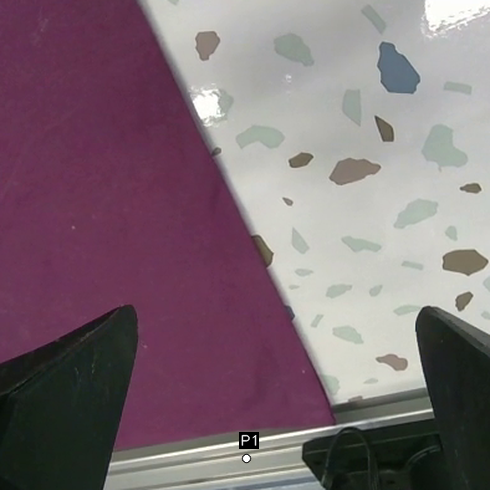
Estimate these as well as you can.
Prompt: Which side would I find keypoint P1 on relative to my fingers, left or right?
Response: left

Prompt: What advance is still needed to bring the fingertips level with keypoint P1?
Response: 38 mm

